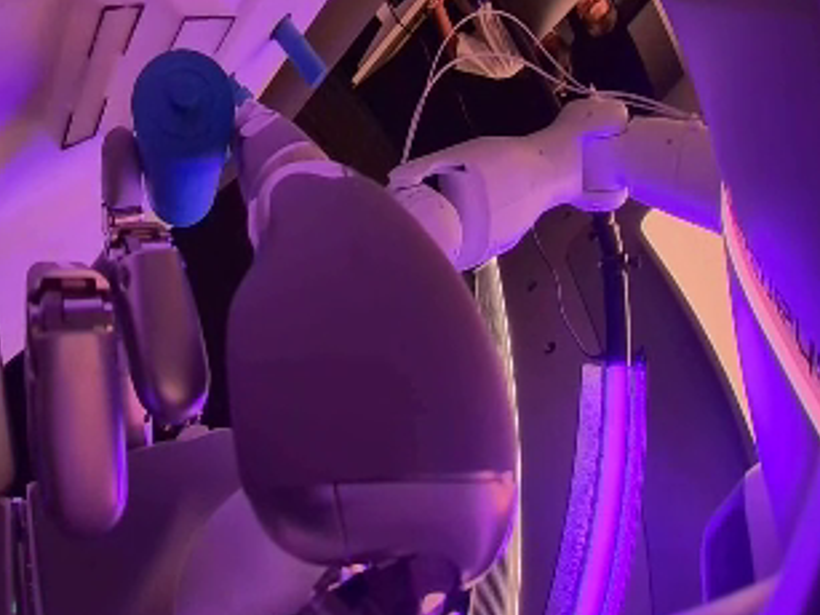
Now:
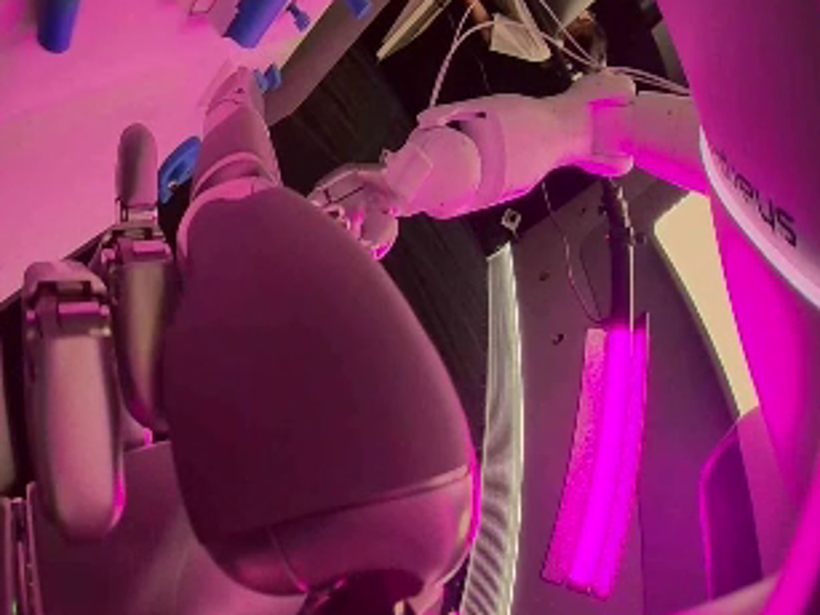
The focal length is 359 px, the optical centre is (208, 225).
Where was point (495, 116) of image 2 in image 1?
[476, 167]
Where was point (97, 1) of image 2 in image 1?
out of view
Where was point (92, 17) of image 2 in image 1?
out of view
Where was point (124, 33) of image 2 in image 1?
out of view
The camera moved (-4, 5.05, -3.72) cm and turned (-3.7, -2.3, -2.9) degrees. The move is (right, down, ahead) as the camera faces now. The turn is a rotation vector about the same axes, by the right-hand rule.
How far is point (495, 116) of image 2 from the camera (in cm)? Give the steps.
In image 1: (476, 167)
Lens distortion: too large to triangulate
Depth by eye ≈ 34.2 cm
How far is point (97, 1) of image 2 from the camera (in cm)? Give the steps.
In image 1: out of view, so can't triangulate
Depth by eye ≈ 13.5 cm
